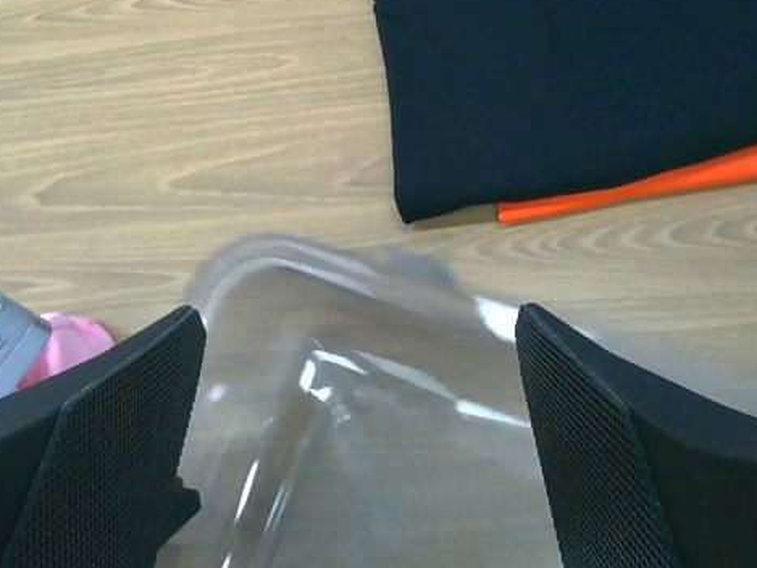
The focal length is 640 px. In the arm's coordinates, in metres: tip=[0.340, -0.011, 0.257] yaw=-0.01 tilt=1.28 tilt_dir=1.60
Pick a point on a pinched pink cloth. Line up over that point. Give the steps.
Pinched pink cloth: at (79, 339)
Where the gripper would land: (435, 432)
Gap right in the image ≈ -0.209 m
Gap up in the image ≈ 0.055 m
Image right, in the arm's axes = (cos(yaw), sin(yaw)) = (cos(-0.01), sin(-0.01)) = (1.000, -0.010)
Image up, in the arm's axes = (-sin(yaw), cos(yaw)) = (0.010, 1.000)
Move = gap right × image right + gap up × image up = -0.209 × (1.000, -0.010) + 0.055 × (0.010, 1.000) = (-0.208, 0.057) m
Goal = tip + move = (0.340, -0.011) + (-0.208, 0.057) = (0.132, 0.046) m
Distance to move = √((-0.208)² + 0.057²) = 0.216 m
Already lined up (within 0.02 m)? 0.216 ≥ 0.02, so no
